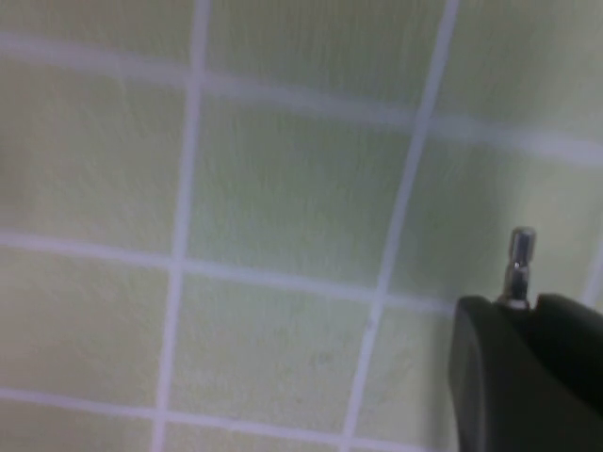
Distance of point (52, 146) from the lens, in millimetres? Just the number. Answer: 188
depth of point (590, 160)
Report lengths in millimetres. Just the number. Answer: 188
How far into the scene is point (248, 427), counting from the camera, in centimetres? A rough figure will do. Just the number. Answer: 22
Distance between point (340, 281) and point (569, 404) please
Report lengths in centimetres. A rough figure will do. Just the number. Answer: 13
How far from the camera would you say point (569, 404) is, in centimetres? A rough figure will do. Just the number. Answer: 8
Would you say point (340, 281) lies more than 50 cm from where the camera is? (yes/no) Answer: no
